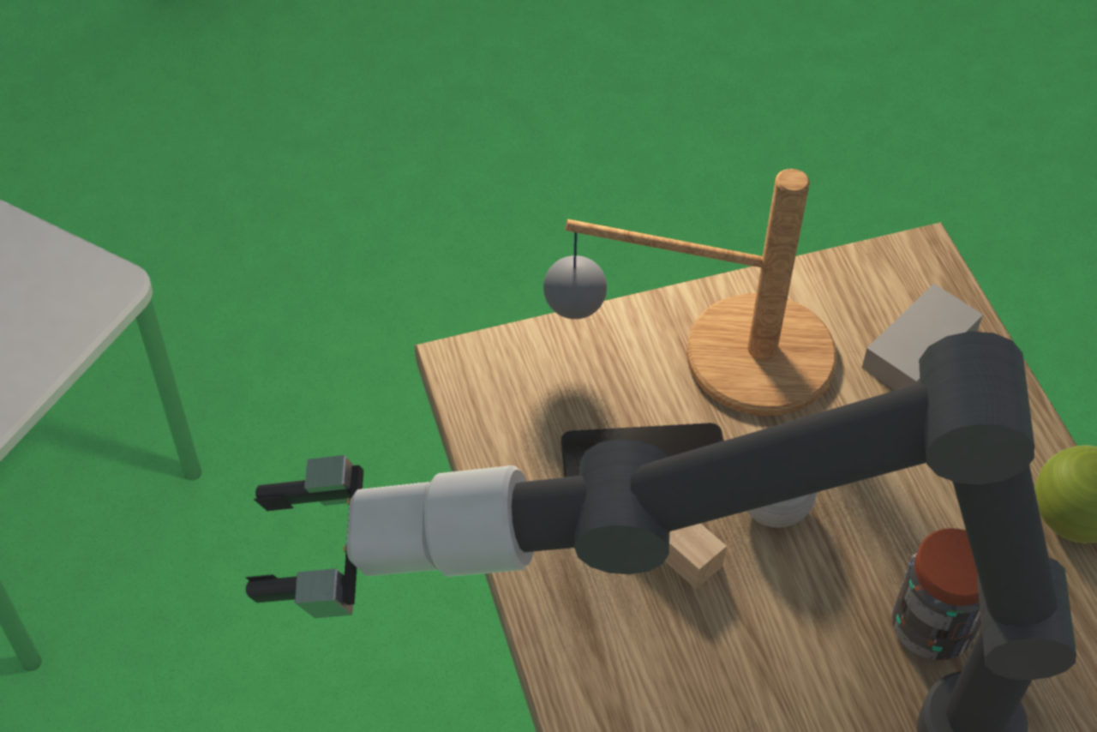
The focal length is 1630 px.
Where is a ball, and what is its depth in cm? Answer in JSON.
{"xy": [575, 287], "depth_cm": 142.1}
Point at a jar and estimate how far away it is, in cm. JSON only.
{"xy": [939, 597], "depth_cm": 125.7}
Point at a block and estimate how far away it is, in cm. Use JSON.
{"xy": [916, 335], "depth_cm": 149.6}
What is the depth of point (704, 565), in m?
1.34
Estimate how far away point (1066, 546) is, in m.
1.40
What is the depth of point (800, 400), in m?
1.47
